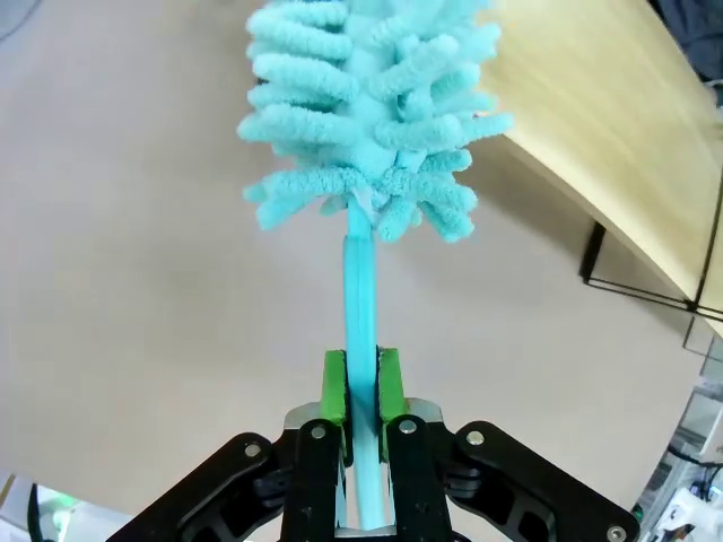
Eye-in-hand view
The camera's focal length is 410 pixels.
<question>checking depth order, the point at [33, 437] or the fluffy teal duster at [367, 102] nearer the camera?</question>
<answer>fluffy teal duster at [367, 102]</answer>
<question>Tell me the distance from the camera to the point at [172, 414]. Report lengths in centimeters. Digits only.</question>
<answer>30.9</answer>
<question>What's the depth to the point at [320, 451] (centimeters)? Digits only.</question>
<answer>10.0</answer>
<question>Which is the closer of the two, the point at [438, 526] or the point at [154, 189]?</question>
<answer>point at [438, 526]</answer>
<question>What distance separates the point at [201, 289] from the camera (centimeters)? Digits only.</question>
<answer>30.2</answer>
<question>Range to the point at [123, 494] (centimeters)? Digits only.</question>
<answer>30.2</answer>
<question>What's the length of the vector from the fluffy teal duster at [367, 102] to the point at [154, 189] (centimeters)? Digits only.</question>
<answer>22.9</answer>
